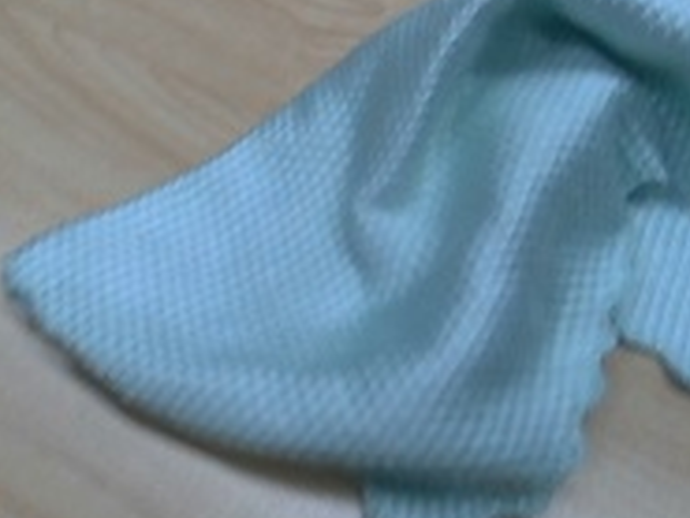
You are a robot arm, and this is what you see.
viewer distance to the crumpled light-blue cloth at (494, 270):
16.4 centimetres
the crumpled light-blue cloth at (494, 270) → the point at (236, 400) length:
5.8 centimetres
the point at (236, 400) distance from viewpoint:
16.0 centimetres
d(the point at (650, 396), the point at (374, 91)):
9.5 centimetres
